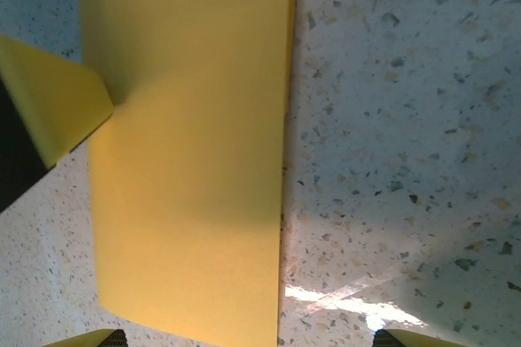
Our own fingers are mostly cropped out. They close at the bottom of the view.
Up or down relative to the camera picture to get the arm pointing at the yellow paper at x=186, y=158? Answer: up
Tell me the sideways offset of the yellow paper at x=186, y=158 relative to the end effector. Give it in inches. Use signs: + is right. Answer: -0.9
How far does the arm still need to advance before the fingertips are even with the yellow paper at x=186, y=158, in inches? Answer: 2.4
